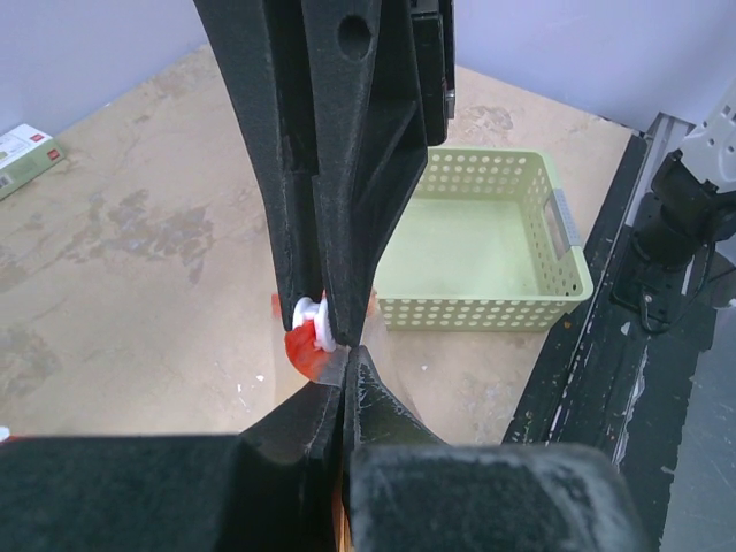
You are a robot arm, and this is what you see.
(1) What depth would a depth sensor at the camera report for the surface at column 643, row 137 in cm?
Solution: 70.2 cm
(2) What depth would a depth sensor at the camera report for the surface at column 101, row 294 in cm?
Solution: 48.7 cm
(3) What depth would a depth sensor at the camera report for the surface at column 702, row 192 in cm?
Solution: 42.4 cm
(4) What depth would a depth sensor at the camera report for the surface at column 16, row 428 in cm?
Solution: 40.5 cm
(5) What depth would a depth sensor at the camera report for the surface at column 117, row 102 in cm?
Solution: 67.3 cm
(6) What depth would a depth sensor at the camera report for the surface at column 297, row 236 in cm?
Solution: 12.0 cm
